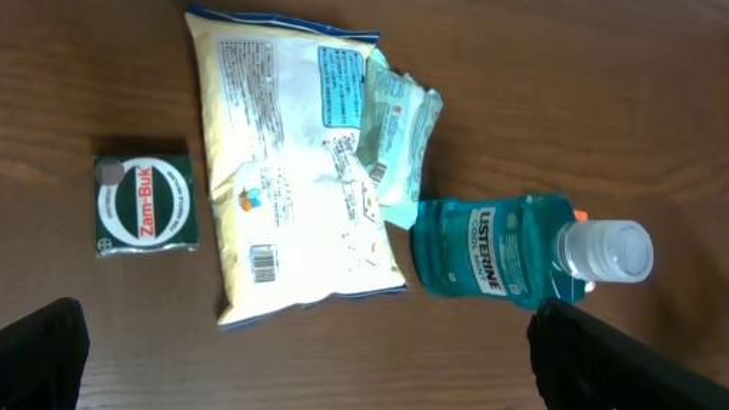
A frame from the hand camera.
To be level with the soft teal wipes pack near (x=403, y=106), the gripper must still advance 0.273 m.
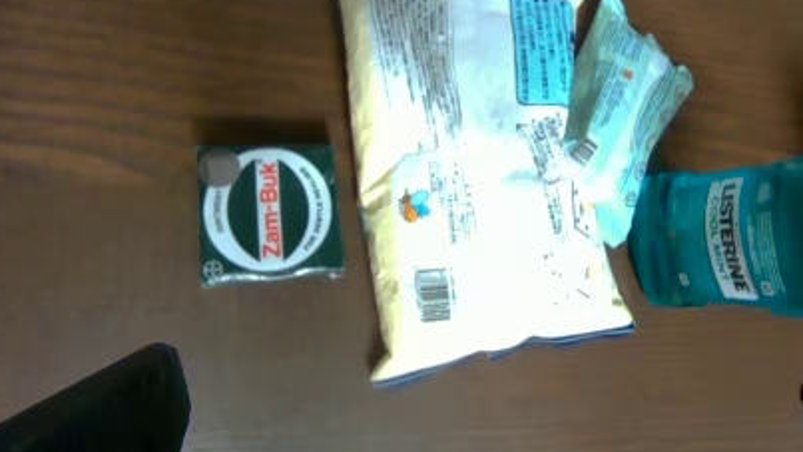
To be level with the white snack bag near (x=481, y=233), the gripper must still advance 0.188 m.
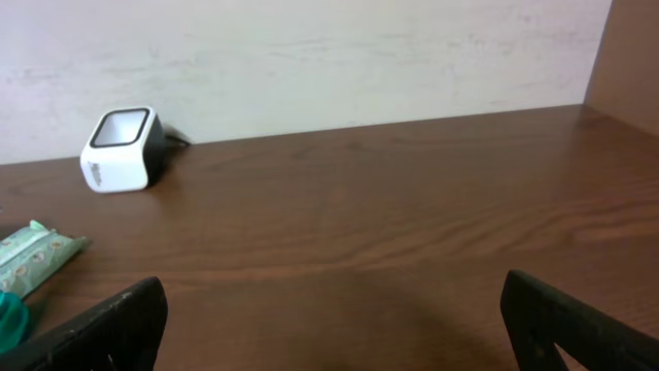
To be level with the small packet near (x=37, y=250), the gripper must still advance 0.204 m.
